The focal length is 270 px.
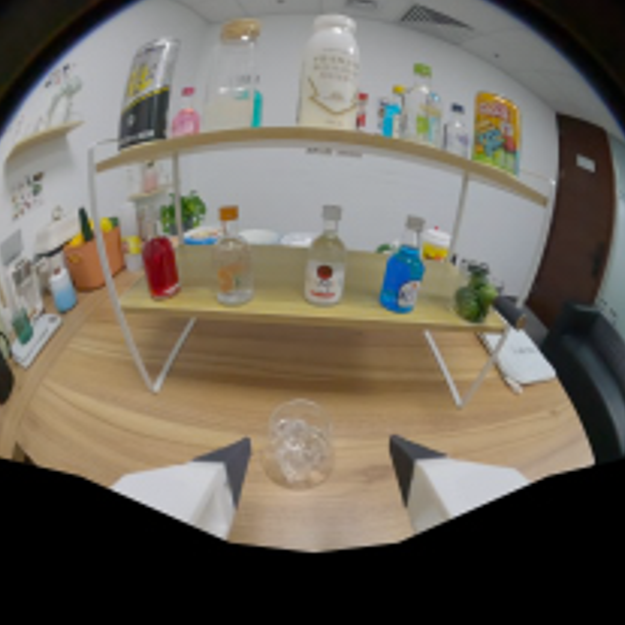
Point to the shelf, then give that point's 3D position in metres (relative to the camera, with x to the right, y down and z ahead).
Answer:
(300, 303), at (-0.013, -0.009, 0.275)

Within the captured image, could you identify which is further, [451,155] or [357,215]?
[357,215]

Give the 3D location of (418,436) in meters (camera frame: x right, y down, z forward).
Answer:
(0.144, 0.169, 0.312)

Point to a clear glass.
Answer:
[300, 442]

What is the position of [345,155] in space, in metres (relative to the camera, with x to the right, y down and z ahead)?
(0.245, -1.170, 1.704)

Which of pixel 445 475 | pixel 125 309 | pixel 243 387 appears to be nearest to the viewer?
pixel 445 475

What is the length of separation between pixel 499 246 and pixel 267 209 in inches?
85.94

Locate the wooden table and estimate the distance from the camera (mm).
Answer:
[143,415], 301 mm

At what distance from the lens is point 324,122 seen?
0.571 feet

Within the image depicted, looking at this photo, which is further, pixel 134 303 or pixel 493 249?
pixel 493 249

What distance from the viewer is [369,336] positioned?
49.6 centimetres

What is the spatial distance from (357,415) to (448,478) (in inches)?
11.29

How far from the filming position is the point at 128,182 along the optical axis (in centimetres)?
101.5

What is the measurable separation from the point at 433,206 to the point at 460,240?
0.422m

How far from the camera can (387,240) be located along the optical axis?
207.1cm

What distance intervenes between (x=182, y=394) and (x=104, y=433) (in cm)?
15.0

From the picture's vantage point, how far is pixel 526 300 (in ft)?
7.767

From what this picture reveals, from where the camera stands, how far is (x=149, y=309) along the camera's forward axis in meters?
0.253

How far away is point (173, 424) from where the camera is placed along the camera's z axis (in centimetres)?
30.0

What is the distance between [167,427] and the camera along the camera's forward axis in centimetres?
29.5
